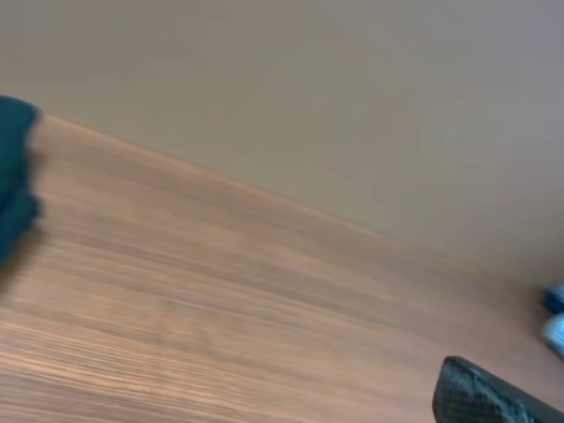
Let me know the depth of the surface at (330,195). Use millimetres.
Its depth is about 697 millimetres.
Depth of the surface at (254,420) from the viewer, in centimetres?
32.2 centimetres, roughly.
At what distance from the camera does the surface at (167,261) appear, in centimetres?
The camera is 42.2 centimetres from the surface at (167,261).
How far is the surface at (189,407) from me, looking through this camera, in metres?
The camera is 0.303 metres from the surface at (189,407).
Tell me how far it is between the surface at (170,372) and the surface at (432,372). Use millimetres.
My estimate is 283 millimetres.
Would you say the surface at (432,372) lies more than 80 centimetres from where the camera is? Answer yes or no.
no
